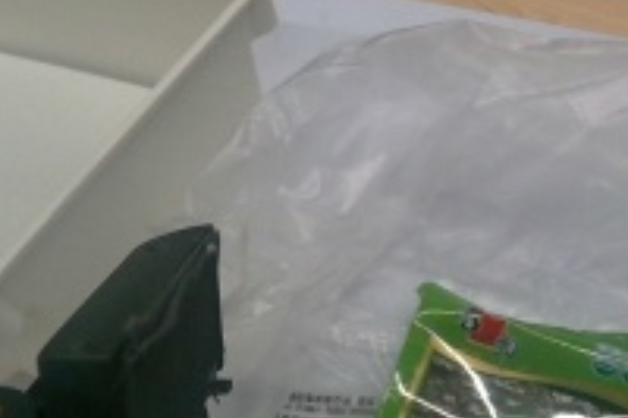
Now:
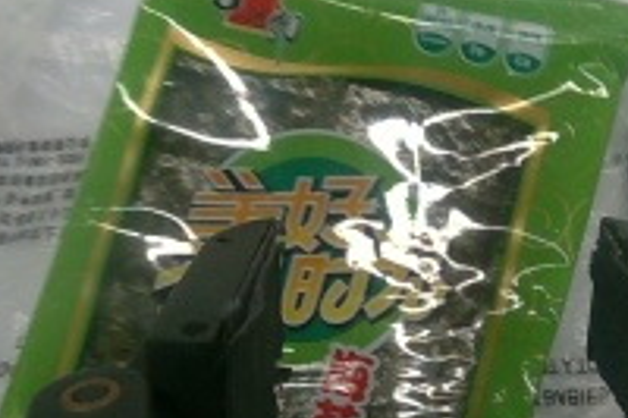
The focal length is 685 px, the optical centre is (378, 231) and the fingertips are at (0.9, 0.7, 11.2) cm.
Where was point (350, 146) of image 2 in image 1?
out of view
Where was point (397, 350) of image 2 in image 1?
out of view
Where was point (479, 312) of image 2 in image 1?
out of view
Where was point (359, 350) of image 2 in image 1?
out of view
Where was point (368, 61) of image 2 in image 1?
[560, 375]
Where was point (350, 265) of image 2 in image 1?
out of view
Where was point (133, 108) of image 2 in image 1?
[400, 386]
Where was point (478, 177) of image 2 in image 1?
out of view
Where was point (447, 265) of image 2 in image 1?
out of view
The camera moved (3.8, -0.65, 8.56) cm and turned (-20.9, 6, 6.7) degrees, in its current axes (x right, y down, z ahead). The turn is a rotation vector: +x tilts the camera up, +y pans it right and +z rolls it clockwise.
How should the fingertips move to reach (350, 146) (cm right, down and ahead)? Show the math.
Same point in image 1: out of view, so can't triangulate
Depth ≈ 14.2 cm
Right of the camera = (x - centre x) * depth / focal length = (350 - 378) * 14.2 / 685 = -0.6 cm
Down from the camera = (y - centre y) * depth / focal length = (146 - 231) * 14.2 / 685 = -1.8 cm
From the fingertips = (right, down, depth) - fingertips = (-0.6, -1.8, 14.2) - (0.9, 0.7, 11.2) = (-1.5, -2.5, 3.0) cm
Between the fingers? no
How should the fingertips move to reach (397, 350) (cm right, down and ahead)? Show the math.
Same point in image 1: out of view, so can't triangulate
Depth ≈ 13.3 cm
Right of the camera = (x - centre x) * depth / focal length = (397 - 378) * 13.3 / 685 = 0.4 cm
Down from the camera = (y - centre y) * depth / focal length = (350 - 231) * 13.3 / 685 = 2.3 cm
From the fingertips = (right, down, depth) - fingertips = (0.4, 2.3, 13.3) - (0.9, 0.7, 11.2) = (-0.5, 1.6, 2.1) cm
Between the fingers? no
